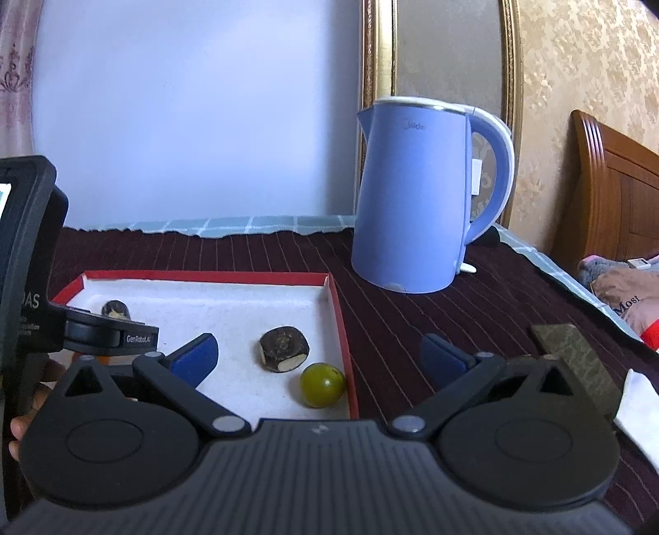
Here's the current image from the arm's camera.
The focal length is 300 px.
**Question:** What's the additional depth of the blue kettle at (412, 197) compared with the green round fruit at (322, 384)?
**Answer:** approximately 0.133m

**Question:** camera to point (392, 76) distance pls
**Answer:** approximately 0.581m

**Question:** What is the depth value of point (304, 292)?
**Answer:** approximately 0.331m

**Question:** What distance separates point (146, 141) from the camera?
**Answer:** approximately 0.762m

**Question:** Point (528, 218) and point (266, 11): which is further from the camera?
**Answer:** point (528, 218)

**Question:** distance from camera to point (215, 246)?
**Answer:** approximately 0.469m

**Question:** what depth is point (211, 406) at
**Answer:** approximately 0.062m

